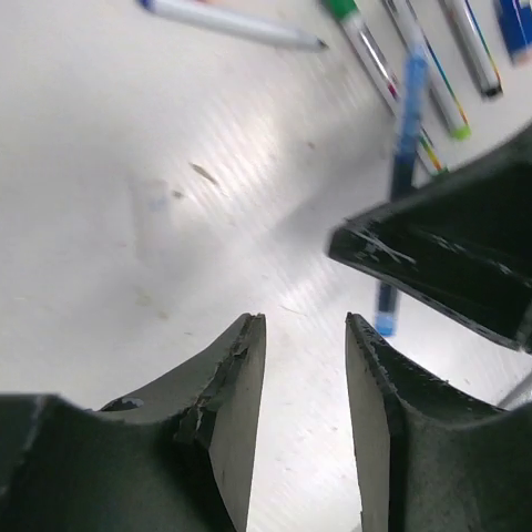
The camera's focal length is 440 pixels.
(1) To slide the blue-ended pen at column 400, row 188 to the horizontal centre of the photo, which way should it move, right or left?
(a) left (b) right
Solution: a
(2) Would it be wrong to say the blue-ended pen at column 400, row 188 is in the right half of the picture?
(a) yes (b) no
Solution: b
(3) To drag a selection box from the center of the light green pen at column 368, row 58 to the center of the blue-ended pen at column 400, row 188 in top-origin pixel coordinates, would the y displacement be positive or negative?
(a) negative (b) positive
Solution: b
